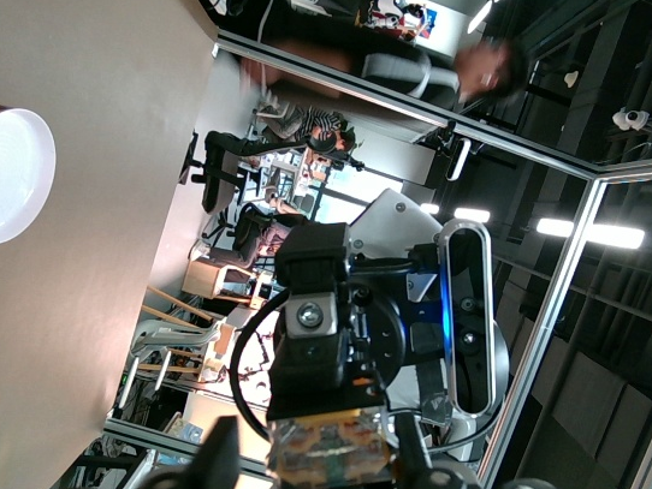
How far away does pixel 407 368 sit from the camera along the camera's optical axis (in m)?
0.288

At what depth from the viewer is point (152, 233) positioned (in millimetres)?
1345

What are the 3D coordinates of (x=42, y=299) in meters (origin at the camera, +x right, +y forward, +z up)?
(-0.516, 0.863, -0.101)

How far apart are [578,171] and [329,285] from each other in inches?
51.85

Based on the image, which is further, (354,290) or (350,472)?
(354,290)

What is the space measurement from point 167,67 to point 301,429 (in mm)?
1115

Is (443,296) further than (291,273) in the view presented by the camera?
Yes

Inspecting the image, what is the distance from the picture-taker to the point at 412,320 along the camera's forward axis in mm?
273

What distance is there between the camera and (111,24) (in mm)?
822

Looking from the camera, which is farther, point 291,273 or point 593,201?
point 593,201

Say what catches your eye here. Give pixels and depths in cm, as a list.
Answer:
- switch [325, 449]: 15.8 cm

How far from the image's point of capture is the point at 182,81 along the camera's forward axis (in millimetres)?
1215

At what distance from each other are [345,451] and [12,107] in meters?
0.694

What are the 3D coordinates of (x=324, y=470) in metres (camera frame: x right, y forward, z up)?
(-0.001, 0.156, -0.077)

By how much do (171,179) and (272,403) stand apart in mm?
1292

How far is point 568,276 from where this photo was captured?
1337 mm

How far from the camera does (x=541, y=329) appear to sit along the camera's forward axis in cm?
135.0

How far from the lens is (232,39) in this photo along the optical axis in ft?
4.246
